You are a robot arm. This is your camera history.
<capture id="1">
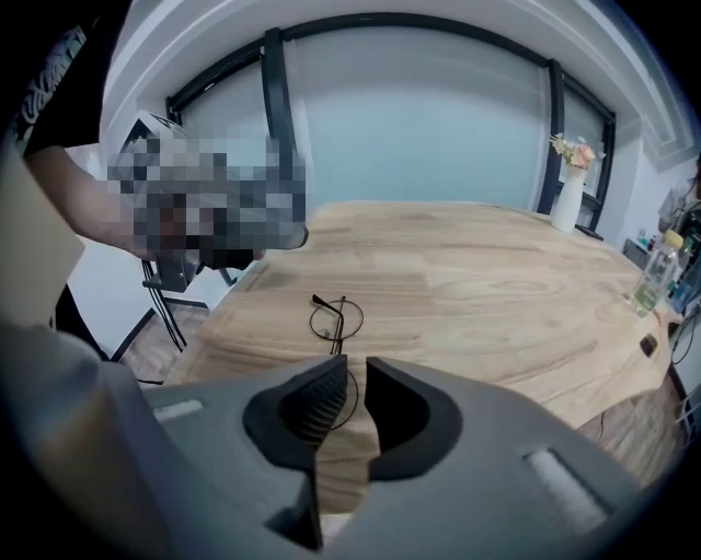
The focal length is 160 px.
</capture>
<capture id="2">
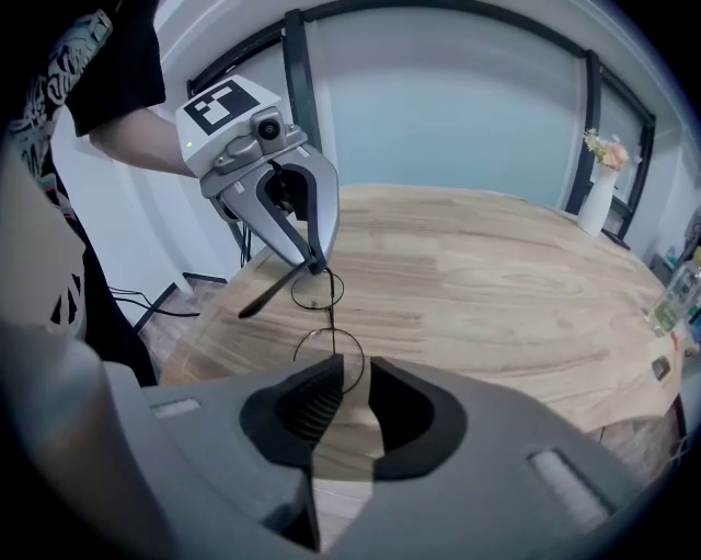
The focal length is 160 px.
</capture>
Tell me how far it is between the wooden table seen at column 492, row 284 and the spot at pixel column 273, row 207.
246 mm.

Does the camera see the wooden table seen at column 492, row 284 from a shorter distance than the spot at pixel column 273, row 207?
No.

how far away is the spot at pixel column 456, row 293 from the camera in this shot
164 mm.

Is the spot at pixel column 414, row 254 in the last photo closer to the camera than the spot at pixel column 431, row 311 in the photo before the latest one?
No.

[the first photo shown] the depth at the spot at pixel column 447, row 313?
164 mm.

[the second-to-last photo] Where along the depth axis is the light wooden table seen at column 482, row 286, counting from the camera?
190 mm.

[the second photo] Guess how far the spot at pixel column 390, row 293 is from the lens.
175 mm.

